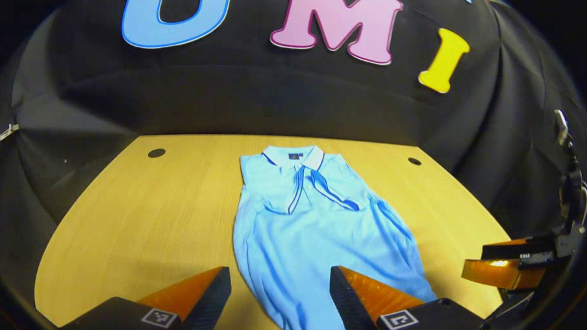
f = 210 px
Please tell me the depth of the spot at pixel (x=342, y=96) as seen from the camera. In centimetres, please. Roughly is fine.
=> The spot at pixel (x=342, y=96) sits about 57 centimetres away.
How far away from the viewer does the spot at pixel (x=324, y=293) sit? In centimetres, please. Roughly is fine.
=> 23 centimetres.
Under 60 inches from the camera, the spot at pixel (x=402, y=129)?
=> Yes
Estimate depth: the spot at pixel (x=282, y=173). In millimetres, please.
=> It's 474 millimetres away.
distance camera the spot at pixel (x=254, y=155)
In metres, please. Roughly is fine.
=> 0.52 metres.
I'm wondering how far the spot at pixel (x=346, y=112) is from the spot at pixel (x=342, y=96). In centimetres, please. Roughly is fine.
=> Straight line: 7 centimetres.
